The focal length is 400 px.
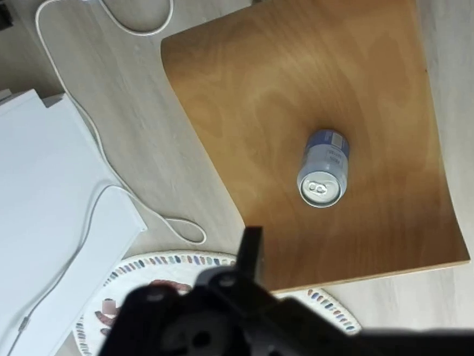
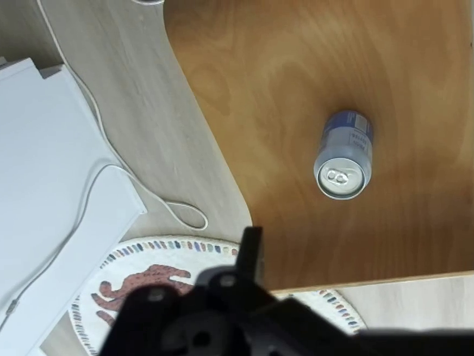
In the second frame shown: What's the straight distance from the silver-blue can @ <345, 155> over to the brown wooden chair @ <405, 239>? about 208 millimeters
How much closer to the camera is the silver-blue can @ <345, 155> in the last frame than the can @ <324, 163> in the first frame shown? 77 millimeters
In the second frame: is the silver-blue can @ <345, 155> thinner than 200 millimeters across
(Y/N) Y
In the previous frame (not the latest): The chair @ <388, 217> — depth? about 676 millimeters
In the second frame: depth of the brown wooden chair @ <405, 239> about 599 millimeters
